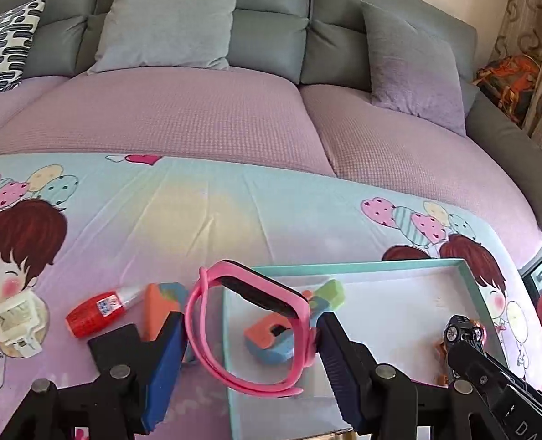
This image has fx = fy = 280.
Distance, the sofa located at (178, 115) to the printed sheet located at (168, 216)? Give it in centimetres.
Approximately 25.9 cm
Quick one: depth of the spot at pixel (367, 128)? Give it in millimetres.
Approximately 572 mm
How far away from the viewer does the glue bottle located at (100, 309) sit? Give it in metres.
Approximately 0.183 m
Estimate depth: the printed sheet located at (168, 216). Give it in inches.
Approximately 11.1 in
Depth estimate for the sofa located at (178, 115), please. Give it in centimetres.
Approximately 45.6 cm
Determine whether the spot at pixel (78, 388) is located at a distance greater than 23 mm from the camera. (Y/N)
Y
